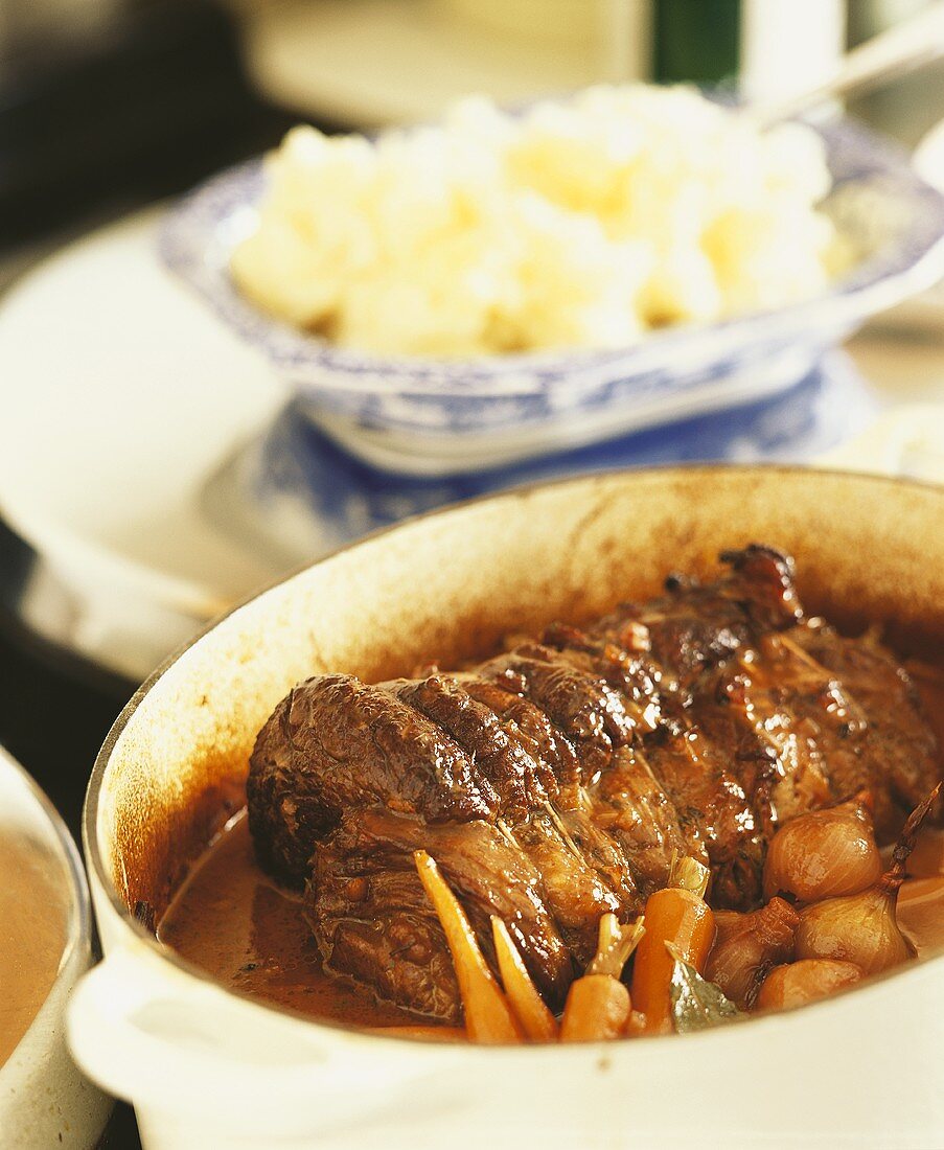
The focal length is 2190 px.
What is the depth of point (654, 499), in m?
0.763
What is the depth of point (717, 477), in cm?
76.2
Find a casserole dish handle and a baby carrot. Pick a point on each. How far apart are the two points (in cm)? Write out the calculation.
Casserole dish handle: at (230, 1051), depth: about 53.2 cm
Baby carrot: at (468, 962), depth: about 59.9 cm
Offset in the image plane: about 5.9 cm
Depth offset = 59.9 - 53.2 = 6.7 cm
Straight-line distance = sqrt(offset in the image plane^2 + depth offset^2) = sqrt(5.9^2 + 6.7^2) = 8.9 cm
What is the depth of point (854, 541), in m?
0.765
